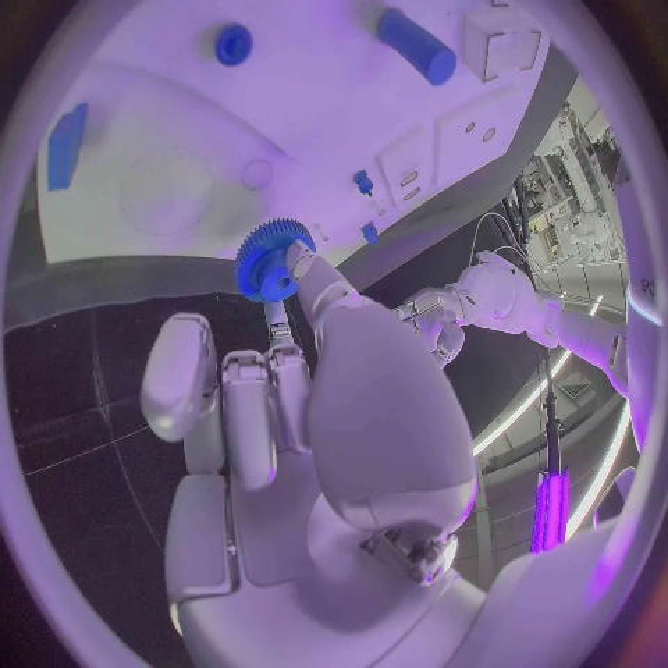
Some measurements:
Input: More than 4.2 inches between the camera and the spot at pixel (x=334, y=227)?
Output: Yes
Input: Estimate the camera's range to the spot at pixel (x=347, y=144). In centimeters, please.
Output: I'd estimate 11.8 centimeters.
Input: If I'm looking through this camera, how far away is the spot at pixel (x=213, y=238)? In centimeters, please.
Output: Maybe 14.1 centimeters.
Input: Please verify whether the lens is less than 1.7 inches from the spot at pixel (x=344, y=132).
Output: No
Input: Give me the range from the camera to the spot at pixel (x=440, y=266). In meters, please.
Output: It's roughly 0.619 meters from the lens.
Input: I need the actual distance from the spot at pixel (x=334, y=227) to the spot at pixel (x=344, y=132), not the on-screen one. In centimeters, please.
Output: Straight line: 12.3 centimeters.
